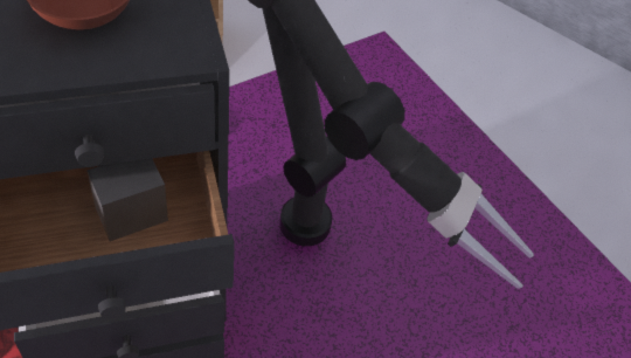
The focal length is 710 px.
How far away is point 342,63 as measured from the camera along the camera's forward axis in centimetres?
86.5

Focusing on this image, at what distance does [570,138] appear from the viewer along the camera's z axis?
2.723 metres

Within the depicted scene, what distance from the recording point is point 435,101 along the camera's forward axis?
1.485m

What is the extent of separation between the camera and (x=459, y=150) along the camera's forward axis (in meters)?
1.407

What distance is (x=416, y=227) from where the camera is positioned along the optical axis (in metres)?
1.282

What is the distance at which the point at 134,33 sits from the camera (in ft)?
2.366

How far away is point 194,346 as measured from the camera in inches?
38.95

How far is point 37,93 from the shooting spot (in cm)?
65.9
